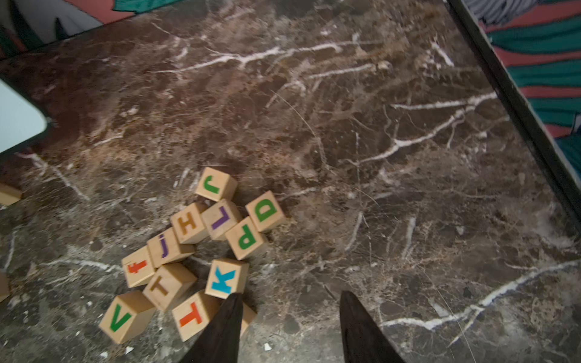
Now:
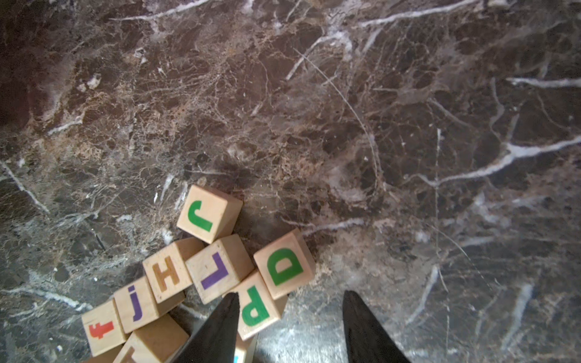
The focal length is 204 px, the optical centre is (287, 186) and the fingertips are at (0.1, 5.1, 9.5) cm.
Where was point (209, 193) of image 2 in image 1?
[218, 170]
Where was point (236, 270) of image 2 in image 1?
[235, 216]
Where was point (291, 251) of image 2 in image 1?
[270, 201]
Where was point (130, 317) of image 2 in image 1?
[159, 255]
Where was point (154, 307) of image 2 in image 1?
[177, 246]
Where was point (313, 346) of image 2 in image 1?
[286, 273]
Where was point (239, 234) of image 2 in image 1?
[235, 203]
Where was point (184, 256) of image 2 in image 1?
[199, 210]
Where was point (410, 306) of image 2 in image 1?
[347, 239]
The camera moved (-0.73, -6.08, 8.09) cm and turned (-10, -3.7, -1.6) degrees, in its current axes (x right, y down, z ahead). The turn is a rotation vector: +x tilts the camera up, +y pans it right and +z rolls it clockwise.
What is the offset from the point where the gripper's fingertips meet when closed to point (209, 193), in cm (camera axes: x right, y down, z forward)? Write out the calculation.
Same point in image 1: (218, 170)
Lens distortion: small
Corrected for the turn = (218, 170) rotated by (10, 3.7, 1.6) degrees = (232, 132)
Shift in y = 132 - 193 = -61 px
Pixels from centre = 132 - 186 = -54 px
Depth = (focal length * move down - pixels from centre * move ahead) / shift = (204 * (-6.08) - (-54) * 8.09) / (-61) = (-1240.32 - (-436.86)) / (-61) = -803.46 / (-61) = 13.2 cm
Right of the camera = (x - centre x) * depth / focal length = (209 - 287) * 13.2 / 204 = -5.0 cm
Down from the camera = (y - centre y) * depth / focal length = (193 - 186) * 13.2 / 204 = 0.5 cm
From the fingertips = (right, down, depth) - fingertips = (-5.0, 0.5, 13.2) - (0.1, 5.1, 9.5) = (-5.1, -4.6, 3.7) cm
Between the fingers? no
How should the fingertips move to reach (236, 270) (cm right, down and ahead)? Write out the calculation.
Same point in image 1: (235, 216)
Lens distortion: small
Corrected for the turn = (235, 216) rotated by (10, 3.7, 1.6) degrees = (249, 179)
Shift in y = 179 - 270 = -91 px
Pixels from centre = 179 - 186 = -7 px
Depth = (focal length * move down - pixels from centre * move ahead) / shift = (204 * (-6.08) - (-7) * 8.09) / (-91) = (-1240.32 - (-56.63)) / (-91) = -1183.69 / (-91) = 13.0 cm
Right of the camera ≈ -3.3 cm
Down from the camera ≈ 5.0 cm
From the fingertips = (right, down, depth) - fingertips = (-3.3, 5.0, 13.0) - (0.1, 5.1, 9.5) = (-3.4, -0.1, 3.5) cm
Between the fingers? no
